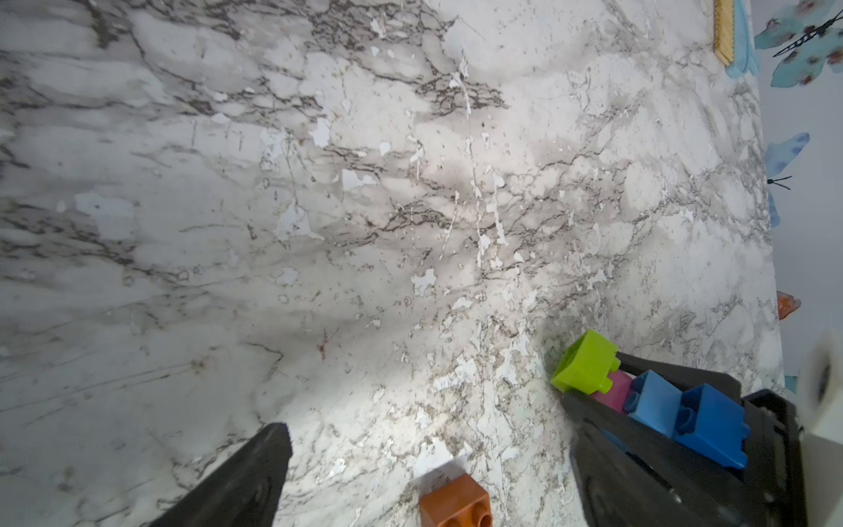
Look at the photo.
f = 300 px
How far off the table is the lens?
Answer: ~5.5 inches.
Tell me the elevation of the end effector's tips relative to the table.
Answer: ~2.1 inches.
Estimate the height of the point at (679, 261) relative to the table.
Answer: ~0.0 inches.
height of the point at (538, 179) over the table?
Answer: ~0.0 inches.
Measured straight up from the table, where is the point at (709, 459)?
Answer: ~3.0 inches.
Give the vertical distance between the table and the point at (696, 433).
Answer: ~2.9 inches.
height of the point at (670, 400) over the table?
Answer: ~2.3 inches.
